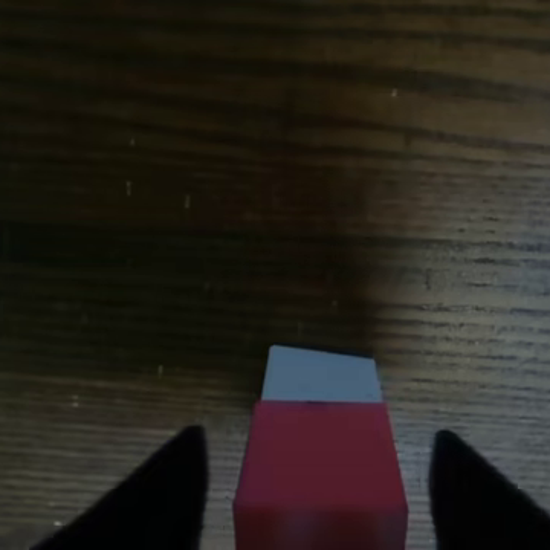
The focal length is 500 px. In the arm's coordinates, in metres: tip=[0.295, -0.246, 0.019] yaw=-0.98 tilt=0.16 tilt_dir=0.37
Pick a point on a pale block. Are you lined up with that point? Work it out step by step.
Pale block: pixel (323, 375)
Going straight down, the gripper lands at: (312, 384)
Offset right in the picture ≈ 0.003 m
Offset up in the picture ≈ 0.008 m
Picture right, in the arm's axes = (cos(yaw), sin(yaw)) = (cos(-0.98), sin(-0.98)) = (0.557, -0.830)
Picture up, in the arm's axes = (-sin(yaw), cos(yaw)) = (0.830, 0.557)
Move = offset right · picture right + offset up · picture up = 0.003 · (0.557, -0.830) + 0.008 · (0.830, 0.557) = (0.008, 0.002) m
Target = tip + move = (0.295, -0.246) + (0.008, 0.002) = (0.303, -0.244) m
Length of the move = √(0.008² + 0.002²) = 0.008 m
Lined up (within 0.02 m)? 0.008 < 0.02, so yes
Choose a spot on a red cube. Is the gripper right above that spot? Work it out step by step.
Red cube: pixel (323, 477)
Going straight down, the gripper lands at: (312, 384)
Offset right in the picture ≈ 0.002 m
Offset up in the picture ≈ 0.010 m (as if seen from straight overhead; perspective puts the point's pixel below the landing spot)
Picture right, in the arm's axes = (cos(yaw), sin(yaw)) = (cos(-0.98), sin(-0.98)) = (0.557, -0.830)
Picture up, in the arm's axes = (-sin(yaw), cos(yaw)) = (0.830, 0.557)
Move = offset right · picture right + offset up · picture up = 0.002 · (0.557, -0.830) + 0.010 · (0.830, 0.557) = (0.009, 0.004) m
Target = tip + move = (0.295, -0.246) + (0.009, 0.004) = (0.304, -0.242) m
Length of the move = √(0.009² + 0.004²) = 0.010 m
Lined up (within 0.02 m)? 0.010 < 0.02, so yes
